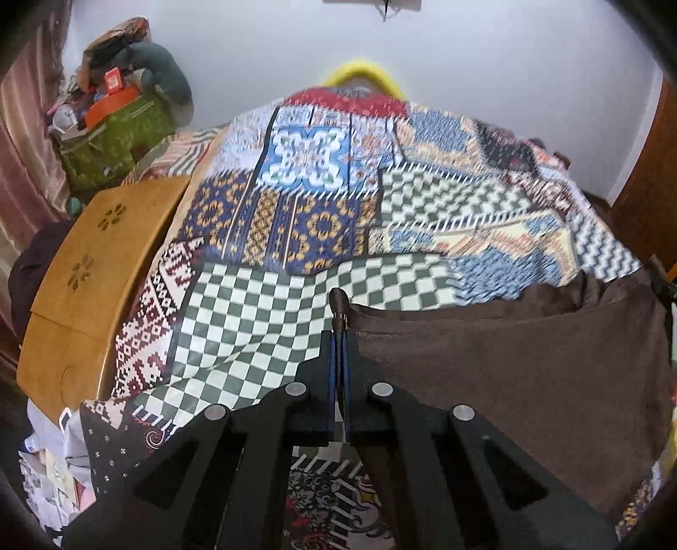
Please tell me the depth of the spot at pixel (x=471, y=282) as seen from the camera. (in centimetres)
20cm
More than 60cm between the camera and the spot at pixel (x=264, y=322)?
nope
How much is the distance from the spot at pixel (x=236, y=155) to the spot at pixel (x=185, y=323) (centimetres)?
28cm
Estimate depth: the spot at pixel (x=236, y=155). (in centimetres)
36cm
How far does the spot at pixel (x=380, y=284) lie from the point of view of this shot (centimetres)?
23cm
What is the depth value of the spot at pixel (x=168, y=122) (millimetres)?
957mm
